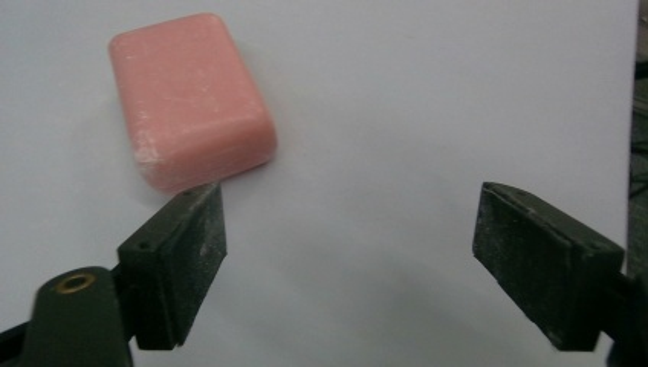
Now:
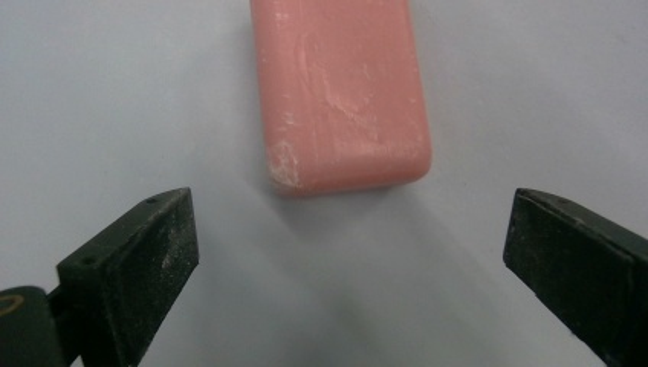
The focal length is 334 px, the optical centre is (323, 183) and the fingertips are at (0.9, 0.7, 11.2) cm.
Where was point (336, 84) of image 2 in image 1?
[178, 85]
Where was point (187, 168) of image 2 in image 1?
[78, 204]
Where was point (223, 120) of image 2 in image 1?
[110, 159]
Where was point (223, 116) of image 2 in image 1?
[110, 157]
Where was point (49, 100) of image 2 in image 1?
out of view
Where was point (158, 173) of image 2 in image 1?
[50, 215]
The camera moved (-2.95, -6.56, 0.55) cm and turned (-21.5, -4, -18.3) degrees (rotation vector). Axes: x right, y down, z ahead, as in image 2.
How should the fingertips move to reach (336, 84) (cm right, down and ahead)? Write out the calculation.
Match in image 1: (178, 85)
Lens distortion: small
With the camera's turn undone = (178, 85) rotated by (21.5, 4, 18.3) degrees = (242, -120)
Shift in y = -120 − 84 = -204 px
Pixels from centre = -120 − 183 = -303 px
Depth = (focal length × move down − pixels from centre × move ahead) ÷ shift = (334 × (-6.56) − (-303) × 0.55) ÷ (-204) = (-2191.04 − (-166.65)) ÷ (-204) = -2024.39 ÷ (-204) = 9.9 cm
Right of the camera = (x − centre x) × depth ÷ focal length = (336 − 323) × 9.9 ÷ 334 = 0.4 cm
Down from the camera = (y − centre y) × depth ÷ focal length = (84 − 183) × 9.9 ÷ 334 = -2.9 cm
Offset = (right, down, depth) − fingertips = (0.4, -2.9, 9.9) − (0.9, 0.7, 11.2) = (-0.5, -3.6, -1.3) cm
Would the fingertips close on that exact spot? no
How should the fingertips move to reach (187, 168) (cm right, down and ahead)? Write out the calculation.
Match in image 1: (78, 204)
Lens distortion: small
With the camera's turn undone = (78, 204) rotated by (21.5, 4, 18.3) degrees = (118, -1)
Shift in y = -1 − 168 = -169 px
Pixels from centre = -1 − 183 = -184 px
Depth = (focal length × move down − pixels from centre × move ahead) ÷ shift = (334 × (-6.56) − (-184) × 0.55) ÷ (-169) = (-2191.04 − (-101.2)) ÷ (-169) = -2089.84 ÷ (-169) = 12.4 cm
Right of the camera = (x − centre x) × depth ÷ focal length = (187 − 323) × 12.4 ÷ 334 = -5.0 cm
Down from the camera = (y − centre y) × depth ÷ focal length = (168 − 183) × 12.4 ÷ 334 = -0.6 cm
Offset = (right, down, depth) − fingertips = (-5.0, -0.6, 12.4) − (0.9, 0.7, 11.2) = (-5.9, -1.3, 1.2) cm
Would the fingertips close on that exact spot? no
